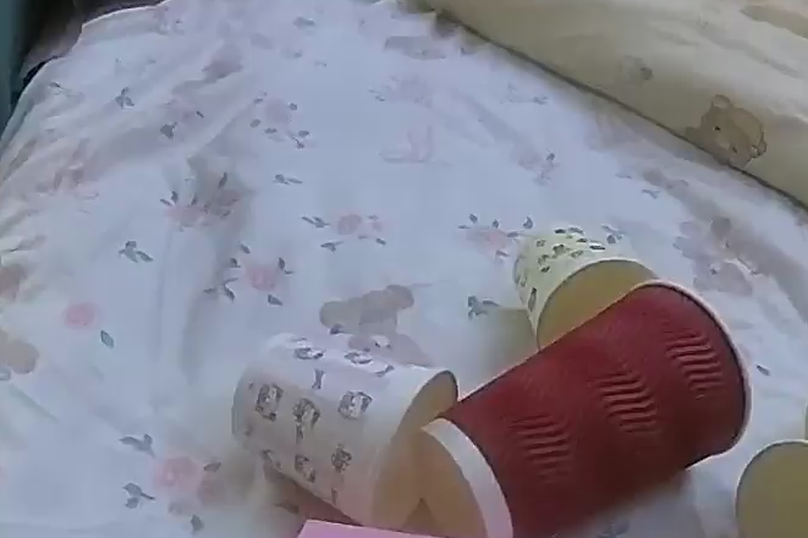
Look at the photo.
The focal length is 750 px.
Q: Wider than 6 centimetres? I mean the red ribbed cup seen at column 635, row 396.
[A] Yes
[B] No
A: [A]
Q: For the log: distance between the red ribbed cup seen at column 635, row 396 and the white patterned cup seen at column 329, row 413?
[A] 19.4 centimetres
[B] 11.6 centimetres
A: [B]
